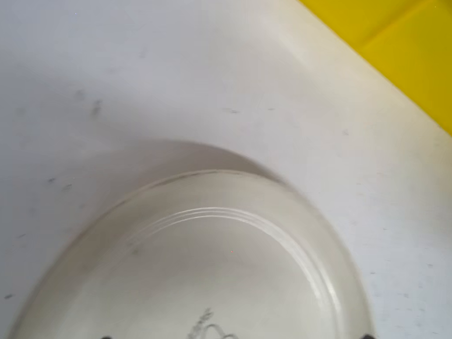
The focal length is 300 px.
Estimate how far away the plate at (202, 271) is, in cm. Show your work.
Actual size ≈ 21.8 cm
Edge pixels: (22, 310), (368, 310)
Apparent size = 368 − 22 = 346 px
Distance = focal length × actual size / apparent size = 300 × 21.8 / 346 = 18.9 cm
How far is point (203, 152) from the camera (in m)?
0.189
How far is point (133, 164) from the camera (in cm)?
16.8
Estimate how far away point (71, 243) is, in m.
0.149
